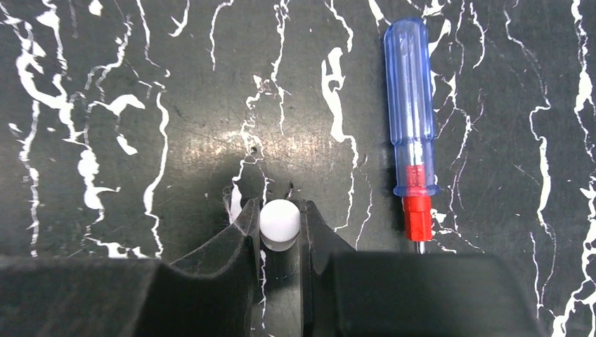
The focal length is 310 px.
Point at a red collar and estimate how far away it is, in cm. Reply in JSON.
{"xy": [418, 219], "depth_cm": 16.2}
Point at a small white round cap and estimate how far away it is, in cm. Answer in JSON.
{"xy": [280, 223], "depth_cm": 12.8}
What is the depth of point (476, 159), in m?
0.19
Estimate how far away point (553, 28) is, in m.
0.20
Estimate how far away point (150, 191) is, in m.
0.15
